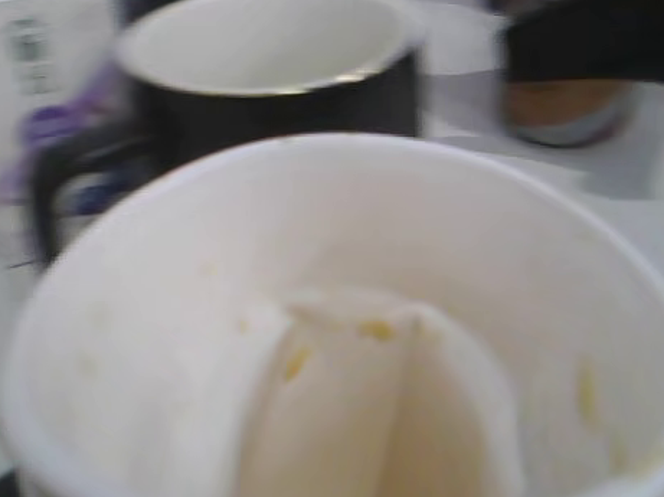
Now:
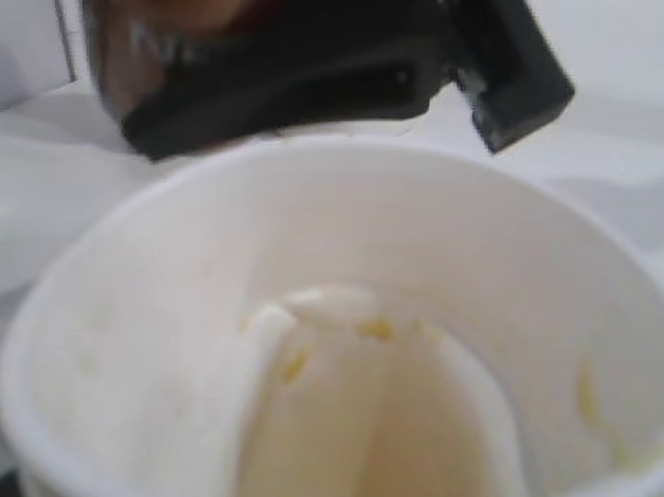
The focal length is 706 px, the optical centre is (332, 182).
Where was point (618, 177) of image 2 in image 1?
out of view
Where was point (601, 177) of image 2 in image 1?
out of view
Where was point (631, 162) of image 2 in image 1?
out of view
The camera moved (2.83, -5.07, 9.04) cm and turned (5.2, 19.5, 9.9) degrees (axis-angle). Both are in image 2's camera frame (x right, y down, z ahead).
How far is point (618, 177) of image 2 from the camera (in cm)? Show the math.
In image 1: out of view, so can't triangulate
Depth ~ 33.3 cm
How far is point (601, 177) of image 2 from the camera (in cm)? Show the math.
In image 1: out of view, so can't triangulate
Depth ~ 33.3 cm
